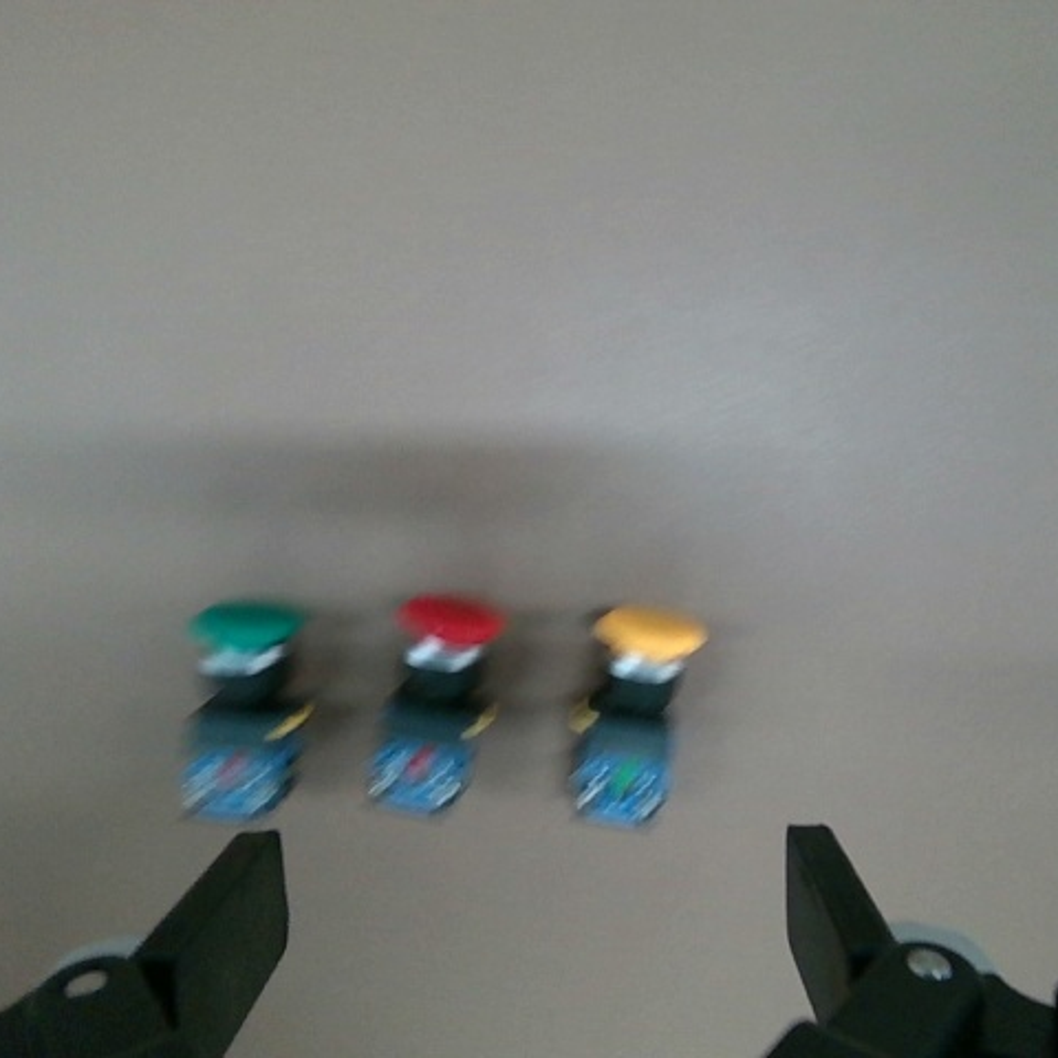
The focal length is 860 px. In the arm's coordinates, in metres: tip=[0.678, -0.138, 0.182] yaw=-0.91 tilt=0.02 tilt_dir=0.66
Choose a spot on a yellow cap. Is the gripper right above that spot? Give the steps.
Yellow cap: pixel (653, 633)
Where the gripper would land: (561, 633)
Gap right in the image ≈ 0.035 m
Gap up in the image ≈ 0.004 m
Image right, in the arm's axes = (cos(yaw), sin(yaw)) = (cos(-0.91), sin(-0.91)) = (0.614, -0.790)
Image up, in the arm's axes = (-sin(yaw), cos(yaw)) = (0.790, 0.614)
Move = gap right × image right + gap up × image up = 0.035 × (0.614, -0.790) + 0.004 × (0.790, 0.614) = (0.025, -0.025) m
Goal = tip + move = (0.678, -0.138) + (0.025, -0.025) = (0.703, -0.163) m
Distance to move = √(0.025² + (-0.025)²) = 0.035 m
Lined up (within 0.02 m)? 0.035 ≥ 0.02, so no
